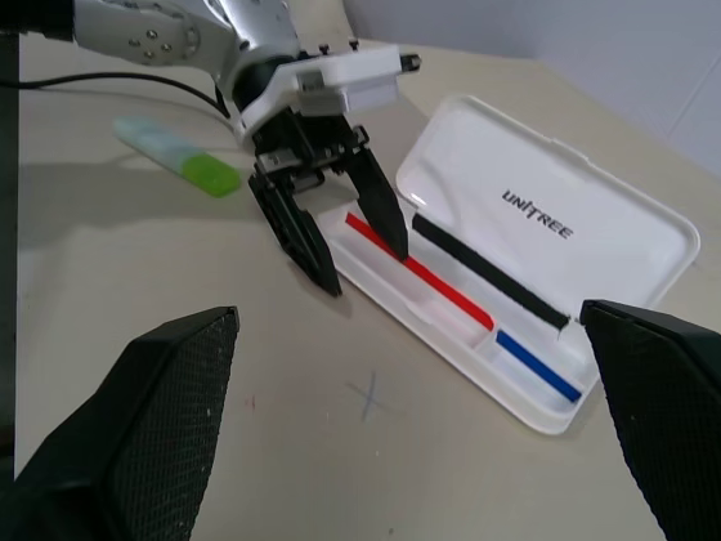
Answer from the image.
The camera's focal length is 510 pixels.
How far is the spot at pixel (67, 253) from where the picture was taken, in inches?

The depth is 11.0 inches.

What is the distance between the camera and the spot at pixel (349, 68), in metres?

Looks like 0.240 metres.

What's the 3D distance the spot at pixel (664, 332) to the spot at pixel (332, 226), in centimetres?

Best guess: 28.1 centimetres.

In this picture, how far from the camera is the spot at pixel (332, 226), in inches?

It's roughly 13.6 inches from the lens.

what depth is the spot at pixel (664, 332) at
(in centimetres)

7.5 centimetres or so.

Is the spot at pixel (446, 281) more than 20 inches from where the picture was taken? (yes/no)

No.

